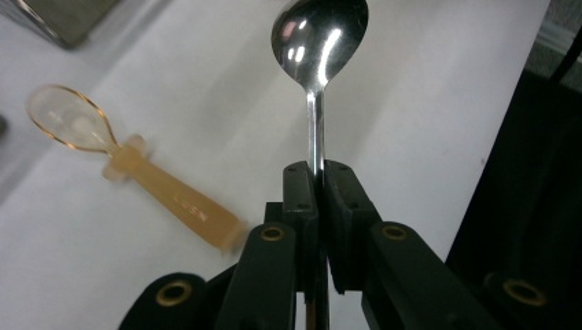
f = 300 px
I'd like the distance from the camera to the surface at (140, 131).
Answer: roughly 0.167m
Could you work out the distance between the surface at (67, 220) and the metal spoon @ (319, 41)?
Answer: roughly 0.153m
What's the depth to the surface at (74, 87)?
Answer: roughly 0.173m
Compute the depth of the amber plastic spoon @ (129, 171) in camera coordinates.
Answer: roughly 0.152m
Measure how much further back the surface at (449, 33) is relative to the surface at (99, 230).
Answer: roughly 0.044m
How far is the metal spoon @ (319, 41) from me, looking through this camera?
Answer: roughly 0.090m
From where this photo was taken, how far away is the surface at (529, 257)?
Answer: roughly 0.172m
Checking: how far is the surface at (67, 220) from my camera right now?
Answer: roughly 0.153m
